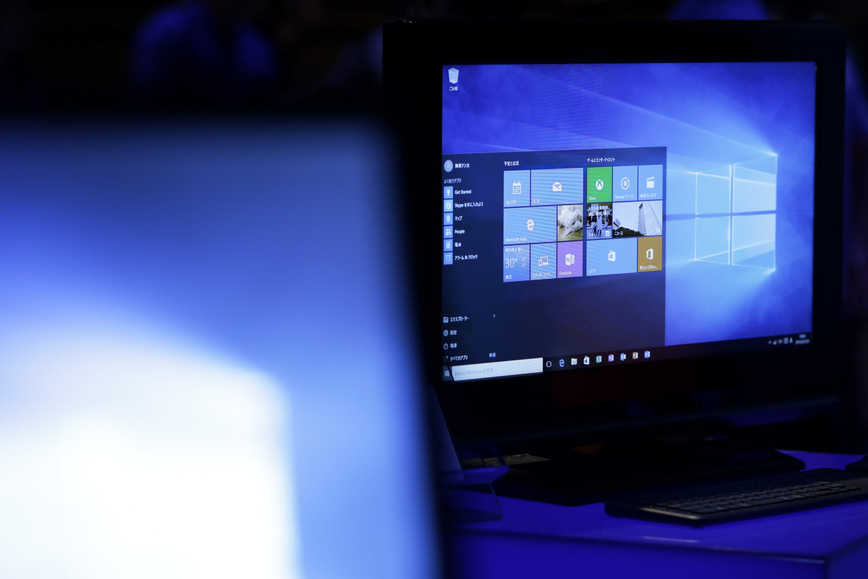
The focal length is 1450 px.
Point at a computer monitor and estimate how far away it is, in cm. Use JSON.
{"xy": [621, 223], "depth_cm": 163.3}
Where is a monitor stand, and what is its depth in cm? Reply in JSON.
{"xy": [633, 468], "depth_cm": 167.0}
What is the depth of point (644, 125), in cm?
163.8
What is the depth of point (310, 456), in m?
1.077
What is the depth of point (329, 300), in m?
1.088
